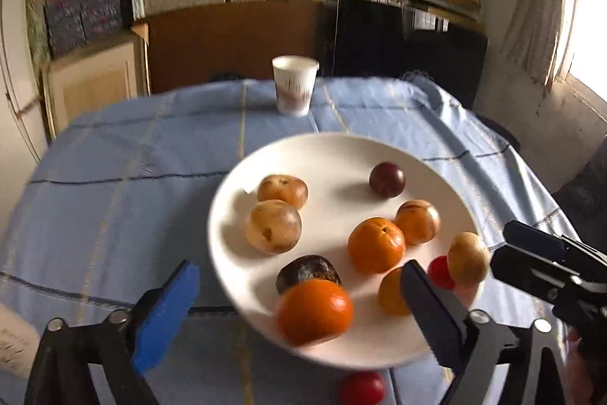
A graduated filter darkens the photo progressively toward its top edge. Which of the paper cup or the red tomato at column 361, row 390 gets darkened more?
the paper cup

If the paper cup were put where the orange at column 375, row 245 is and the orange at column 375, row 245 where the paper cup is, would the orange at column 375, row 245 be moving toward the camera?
no

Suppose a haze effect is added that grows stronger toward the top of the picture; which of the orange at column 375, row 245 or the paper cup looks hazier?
the paper cup

